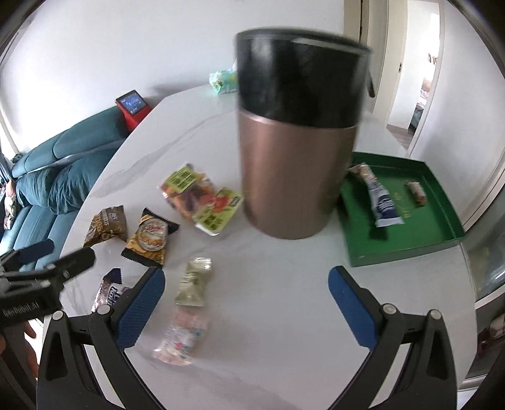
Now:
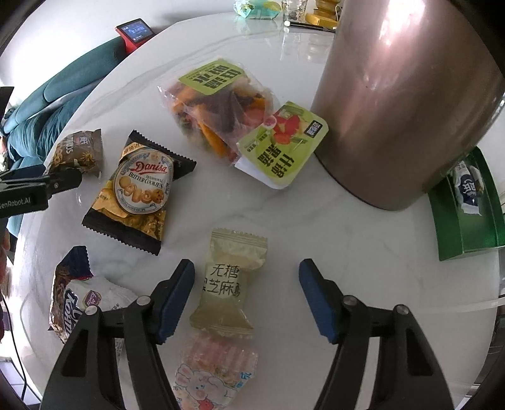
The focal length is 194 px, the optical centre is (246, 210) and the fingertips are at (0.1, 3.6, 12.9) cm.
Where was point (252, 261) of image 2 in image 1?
[203, 269]
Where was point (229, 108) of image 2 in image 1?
[190, 198]
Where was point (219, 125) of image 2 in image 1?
[186, 207]
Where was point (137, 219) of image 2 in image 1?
[151, 253]
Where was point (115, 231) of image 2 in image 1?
[139, 259]
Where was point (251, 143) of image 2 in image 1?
[200, 215]
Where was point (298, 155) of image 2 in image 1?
[225, 217]
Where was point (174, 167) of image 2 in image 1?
[168, 228]
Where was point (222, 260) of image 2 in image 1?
[190, 270]
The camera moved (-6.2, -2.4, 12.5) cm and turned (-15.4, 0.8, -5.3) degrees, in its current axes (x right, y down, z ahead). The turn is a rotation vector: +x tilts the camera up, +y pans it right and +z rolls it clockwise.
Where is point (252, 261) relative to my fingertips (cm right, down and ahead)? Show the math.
Match in image 1: (203, 269)
Lens distortion: small
With the camera's turn undone = (203, 269) rotated by (15.4, -0.8, 5.3) degrees = (199, 211)
Parallax in x = 199 - 252 = -53 px
Pixels from centre = 199 - 246 = -47 px
Depth = (focal length · move right - pixels from centre · move ahead) / parallax = (194 · (-6.2) - (-47) · 12.5) / (-53) = (-1202.8 - (-587.5)) / (-53) = -615.3 / (-53) = 11.6 cm
Right of the camera = (x - centre x) · depth / focal length = (252 - 246) · 11.6 / 194 = 0.4 cm
Down from the camera = (y - centre y) · depth / focal length = (261 - 210) · 11.6 / 194 = 3.0 cm
Offset = (right, down, depth) - fingertips = (0.4, 3.0, 11.6) - (0.1, 3.6, 12.9) = (0.3, -0.6, -1.3) cm
Between the fingers? yes
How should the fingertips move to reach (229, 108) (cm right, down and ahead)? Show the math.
Match in image 1: (190, 198)
Lens distortion: noticeable, but triangulation still works here
With the camera's turn undone = (190, 198) rotated by (15.4, -0.8, 5.3) degrees = (188, 138)
Parallax in x = 188 - 229 = -41 px
Pixels from centre = 188 - 246 = -58 px
Depth = (focal length · move right - pixels from centre · move ahead) / parallax = (194 · (-6.2) - (-58) · 12.5) / (-41) = (-1202.8 - (-725)) / (-41) = -477.8 / (-41) = 11.7 cm
Right of the camera ≈ -1.1 cm
Down from the camera ≈ -6.9 cm
Offset = (right, down, depth) - fingertips = (-1.1, -6.9, 11.7) - (0.1, 3.6, 12.9) = (-1.2, -10.5, -1.2) cm
Between the fingers? no
